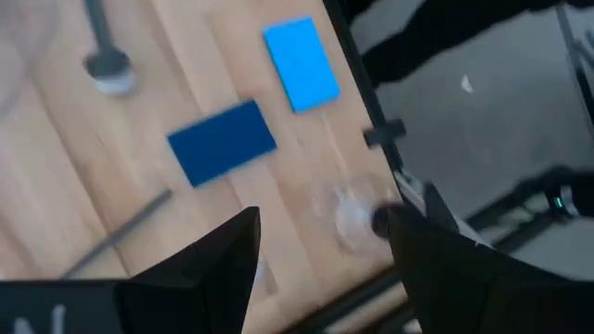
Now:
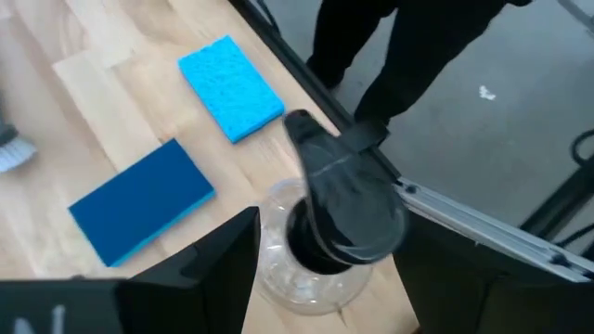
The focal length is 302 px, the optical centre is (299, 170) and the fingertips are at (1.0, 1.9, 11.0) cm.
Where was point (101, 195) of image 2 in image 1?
[193, 133]
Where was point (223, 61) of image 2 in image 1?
[301, 41]
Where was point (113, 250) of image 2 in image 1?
[198, 176]
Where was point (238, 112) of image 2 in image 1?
[304, 89]
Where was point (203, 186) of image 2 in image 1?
[268, 144]
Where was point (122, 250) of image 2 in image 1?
[204, 177]
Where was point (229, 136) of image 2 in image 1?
[294, 107]
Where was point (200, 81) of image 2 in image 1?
[279, 53]
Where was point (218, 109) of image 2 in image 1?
[289, 81]
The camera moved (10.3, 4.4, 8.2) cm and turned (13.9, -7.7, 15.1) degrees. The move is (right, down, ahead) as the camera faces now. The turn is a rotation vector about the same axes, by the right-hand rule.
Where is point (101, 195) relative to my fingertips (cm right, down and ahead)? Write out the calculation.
Same point in image 1: (193, 133)
Lens distortion: small
Without the rotation = (193, 133) rotated by (-13.9, 7.7, -15.1) degrees = (239, 229)
Parallax in x = 239 - 101 = 138 px
Pixels from centre = 239 - 299 = -60 px
Depth = (focal length × move right - pixels from centre × move ahead) / parallax = (302 × 10.3 - (-60) × 8.2) / 138 = (3110.6 - (-492)) / 138 = 3602.6 / 138 = 26.1 cm
Right of the camera ≈ -17.3 cm
Down from the camera ≈ 2.2 cm
From the fingertips = (right, down, depth) - fingertips = (-17.3, 2.2, 26.1) - (1.0, 1.9, 11.0) = (-18.3, 0.3, 15.1) cm
If I closed now, would that point be between the fingertips? no
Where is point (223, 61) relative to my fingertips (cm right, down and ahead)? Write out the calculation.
Same point in image 1: (301, 41)
Lens distortion: small
Without the rotation = (301, 41) rotated by (-13.9, 7.7, -15.1) degrees = (318, 118)
Parallax in x = 318 - 223 = 95 px
Pixels from centre = 318 - 299 = 19 px
Depth = (focal length × move right - pixels from centre × move ahead) / parallax = (302 × 10.3 - 19 × 8.2) / 95 = (3110.6 - 155.8) / 95 = 2954.8 / 95 = 31.1 cm
Right of the camera = (x - centre x) × depth / focal length = (223 - 299) × 31.1 / 302 = -7.8 cm
Down from the camera = (y - centre y) × depth / focal length = (61 - 170) × 31.1 / 302 = -11.2 cm
From the fingertips = (right, down, depth) - fingertips = (-7.8, -11.2, 31.1) - (1.0, 1.9, 11.0) = (-8.8, -13.1, 20.1) cm
If I closed now, would that point be between the fingertips? no
